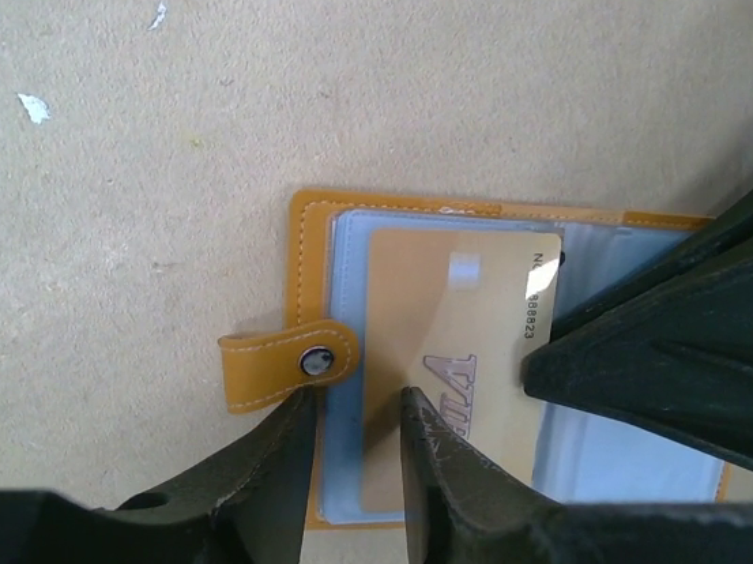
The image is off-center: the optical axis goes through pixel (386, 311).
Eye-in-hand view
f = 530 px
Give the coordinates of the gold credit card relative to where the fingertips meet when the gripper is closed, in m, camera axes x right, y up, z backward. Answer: [0.028, 0.028, 0.000]
